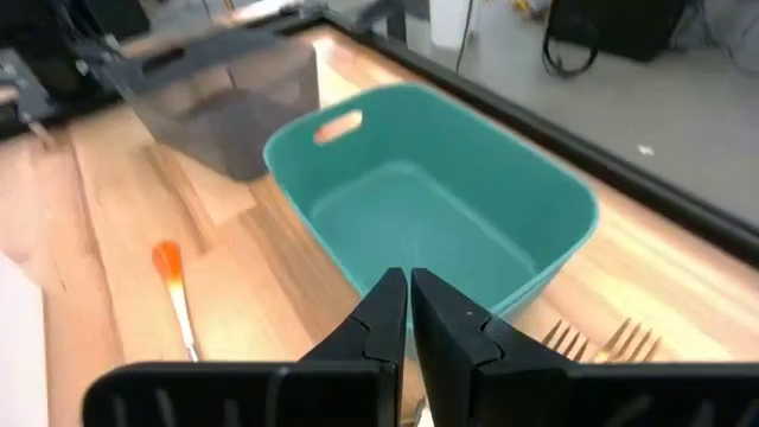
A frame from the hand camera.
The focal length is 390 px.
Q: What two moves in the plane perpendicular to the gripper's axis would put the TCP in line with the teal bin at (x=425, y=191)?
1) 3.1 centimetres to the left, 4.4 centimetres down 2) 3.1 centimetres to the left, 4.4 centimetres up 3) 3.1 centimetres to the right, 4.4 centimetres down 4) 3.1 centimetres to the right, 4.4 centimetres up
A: 3
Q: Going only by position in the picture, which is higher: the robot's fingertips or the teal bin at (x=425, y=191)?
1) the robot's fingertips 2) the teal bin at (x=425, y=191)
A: 2
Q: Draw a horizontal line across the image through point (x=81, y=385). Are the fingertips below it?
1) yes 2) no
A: 2
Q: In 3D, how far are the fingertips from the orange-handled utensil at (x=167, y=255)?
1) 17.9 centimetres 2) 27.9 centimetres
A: 2
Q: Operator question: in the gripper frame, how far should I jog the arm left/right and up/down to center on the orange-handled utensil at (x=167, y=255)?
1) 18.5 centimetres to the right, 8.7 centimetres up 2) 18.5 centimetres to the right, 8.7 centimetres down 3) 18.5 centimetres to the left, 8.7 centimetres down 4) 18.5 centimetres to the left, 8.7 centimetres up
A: 3
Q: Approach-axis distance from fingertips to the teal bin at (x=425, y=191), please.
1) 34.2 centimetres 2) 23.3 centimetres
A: 2
